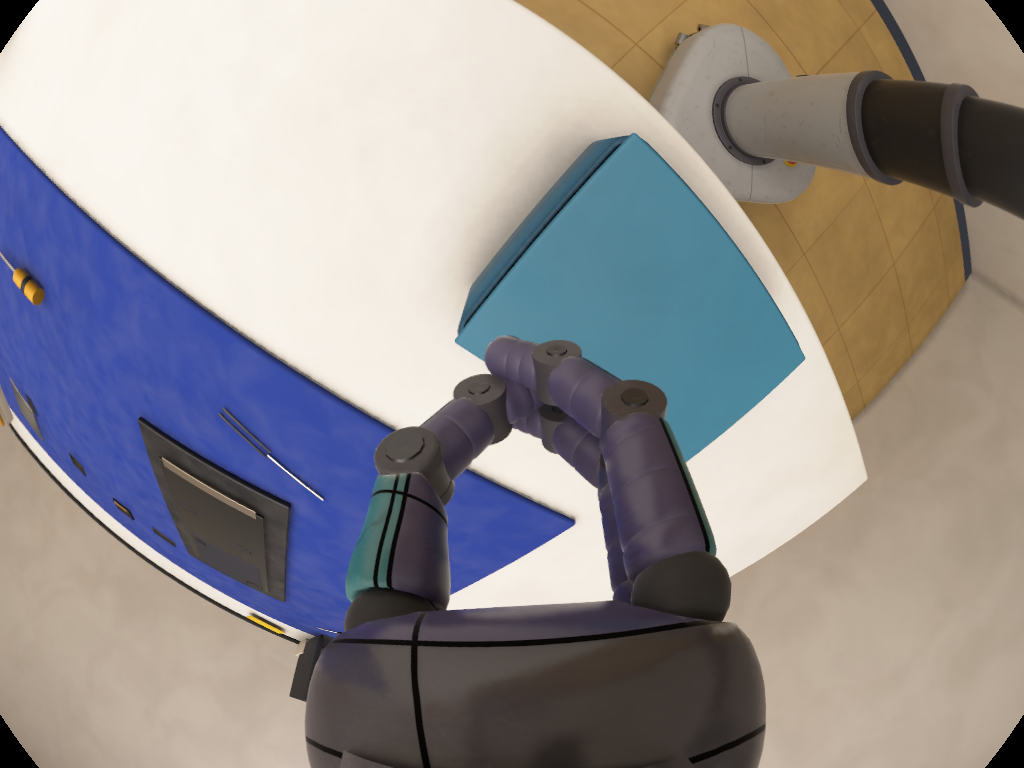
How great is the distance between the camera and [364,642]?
0.102ft

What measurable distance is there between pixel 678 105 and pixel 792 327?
0.540 m

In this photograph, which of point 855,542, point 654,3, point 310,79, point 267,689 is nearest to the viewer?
point 310,79

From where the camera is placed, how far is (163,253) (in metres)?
0.178

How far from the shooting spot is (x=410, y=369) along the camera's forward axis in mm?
241

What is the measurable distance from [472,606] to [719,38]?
3.534ft

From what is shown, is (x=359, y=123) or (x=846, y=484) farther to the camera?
(x=846, y=484)

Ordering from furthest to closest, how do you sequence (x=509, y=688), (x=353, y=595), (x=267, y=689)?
(x=267, y=689)
(x=353, y=595)
(x=509, y=688)

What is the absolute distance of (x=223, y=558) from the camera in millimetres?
420

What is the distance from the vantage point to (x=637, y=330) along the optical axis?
0.156 m

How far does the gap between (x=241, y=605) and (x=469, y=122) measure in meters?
1.113

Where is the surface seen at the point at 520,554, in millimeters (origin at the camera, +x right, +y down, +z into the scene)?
(9, 182, 364)

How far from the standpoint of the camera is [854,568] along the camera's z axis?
0.932 metres

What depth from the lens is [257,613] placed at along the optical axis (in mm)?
672

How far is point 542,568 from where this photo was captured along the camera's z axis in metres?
0.400

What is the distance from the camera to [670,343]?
0.523ft

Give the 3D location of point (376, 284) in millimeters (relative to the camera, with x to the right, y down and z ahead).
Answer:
(-82, -60, 206)

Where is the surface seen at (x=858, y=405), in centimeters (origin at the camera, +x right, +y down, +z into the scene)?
(167.7, 10.4, 121.5)

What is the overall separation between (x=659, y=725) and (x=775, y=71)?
0.907m

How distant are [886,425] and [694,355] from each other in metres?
1.929

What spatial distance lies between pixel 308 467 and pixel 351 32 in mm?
329

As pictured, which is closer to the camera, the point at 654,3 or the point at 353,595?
the point at 353,595
